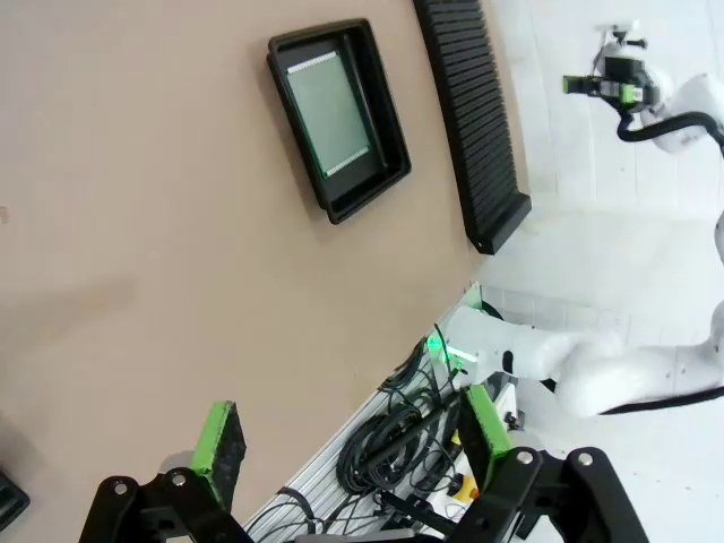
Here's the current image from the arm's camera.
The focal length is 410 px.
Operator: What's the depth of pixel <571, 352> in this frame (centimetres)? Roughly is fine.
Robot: 75cm
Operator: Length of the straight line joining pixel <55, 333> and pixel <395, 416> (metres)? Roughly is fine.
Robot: 0.66m
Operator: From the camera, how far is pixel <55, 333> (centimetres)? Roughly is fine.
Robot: 24cm
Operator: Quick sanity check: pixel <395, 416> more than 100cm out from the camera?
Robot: No
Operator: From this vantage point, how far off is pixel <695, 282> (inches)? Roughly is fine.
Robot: 52in
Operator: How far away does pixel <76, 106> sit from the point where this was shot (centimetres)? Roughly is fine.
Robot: 22cm
